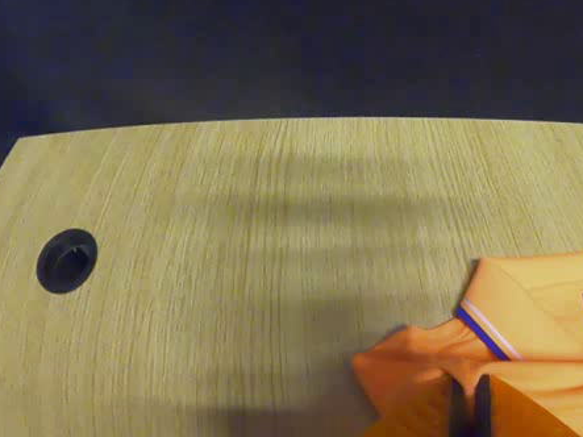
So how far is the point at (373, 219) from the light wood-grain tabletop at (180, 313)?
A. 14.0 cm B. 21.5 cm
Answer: A. 14.0 cm
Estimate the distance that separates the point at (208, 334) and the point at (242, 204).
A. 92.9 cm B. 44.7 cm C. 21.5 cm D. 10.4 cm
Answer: D. 10.4 cm
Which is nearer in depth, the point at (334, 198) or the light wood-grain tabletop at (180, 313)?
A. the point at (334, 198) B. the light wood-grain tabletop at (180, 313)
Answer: B. the light wood-grain tabletop at (180, 313)
